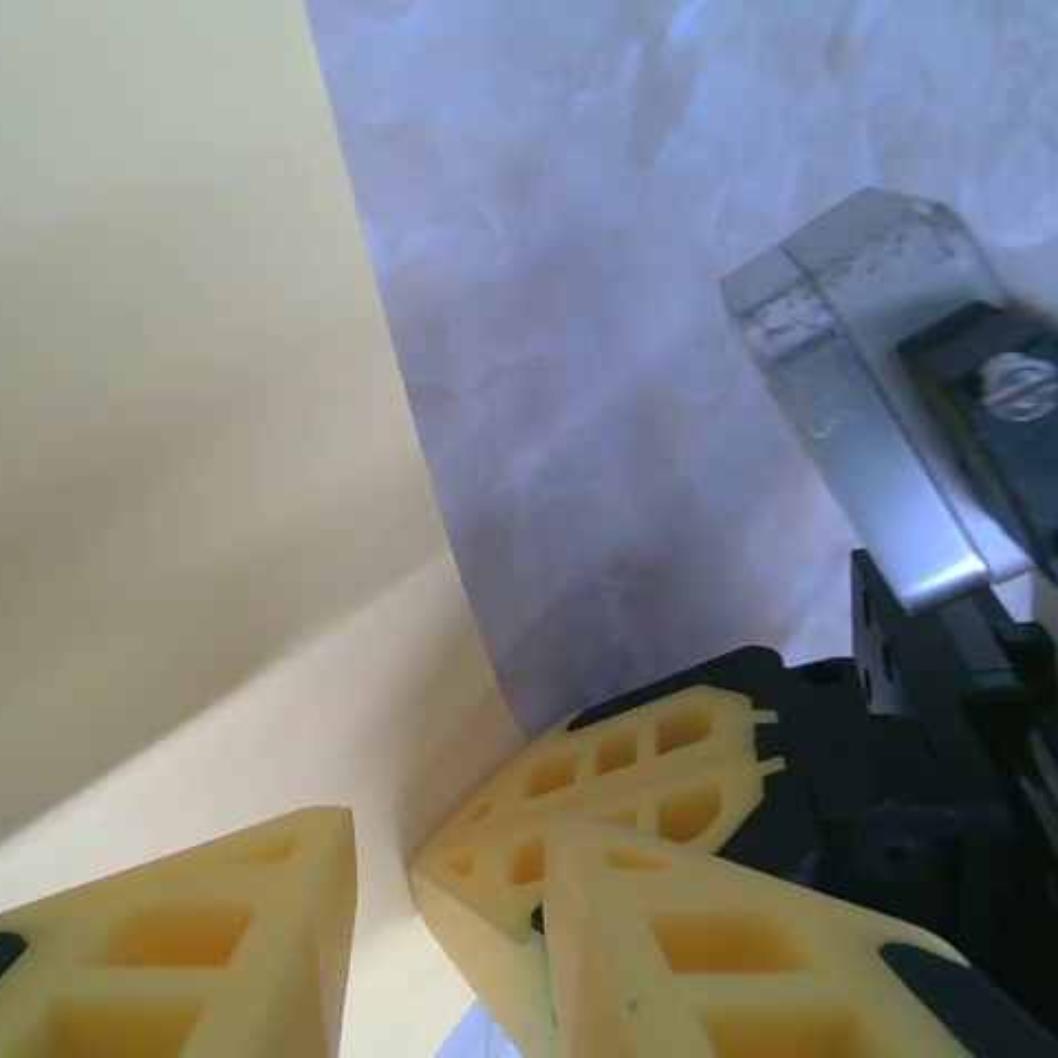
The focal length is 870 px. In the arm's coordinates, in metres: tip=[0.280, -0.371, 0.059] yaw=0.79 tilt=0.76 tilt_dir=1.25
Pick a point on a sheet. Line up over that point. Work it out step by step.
Sheet: at (45, 441)
Where the gripper would land: (256, 735)
Gap right in the image ≈ -0.027 m
Gap up in the image ≈ 0.044 m
Image right, in the arm's axes = (cos(yaw), sin(yaw)) = (cos(0.79), sin(0.79)) = (0.704, 0.710)
Image up, in the arm's axes = (-sin(yaw), cos(yaw)) = (-0.710, 0.704)
Move = gap right · image right + gap up · image up = -0.027 · (0.704, 0.710) + 0.044 · (-0.710, 0.704) = (-0.050, 0.012) m
New position = tip + move = (0.280, -0.371) + (-0.050, 0.012) = (0.230, -0.359) m
Distance to move = √((-0.050)² + 0.012²) = 0.051 m
Lined up before moving (within 0.02 m)? 0.051 ≥ 0.02, so no
